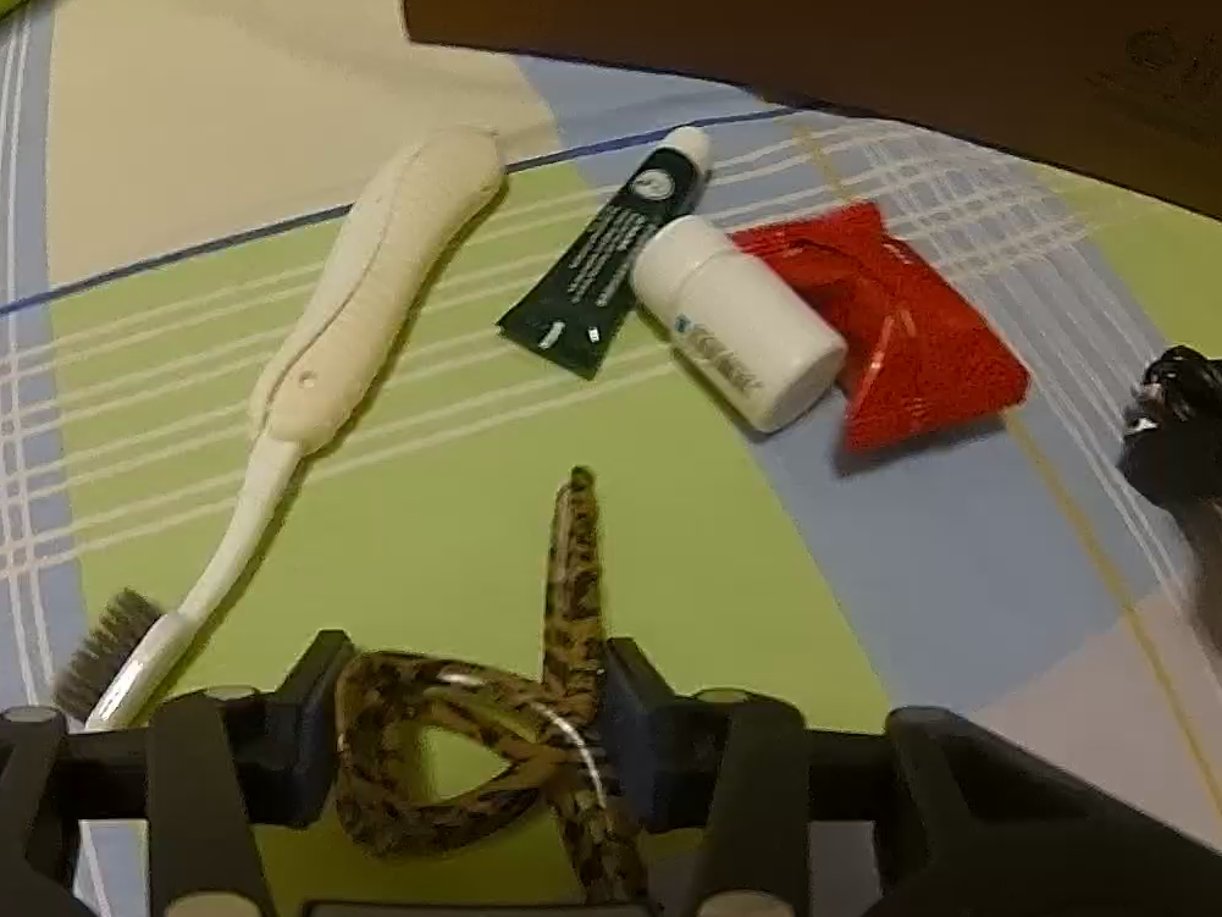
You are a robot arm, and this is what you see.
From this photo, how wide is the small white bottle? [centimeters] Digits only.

2.8

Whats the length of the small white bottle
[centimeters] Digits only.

5.3

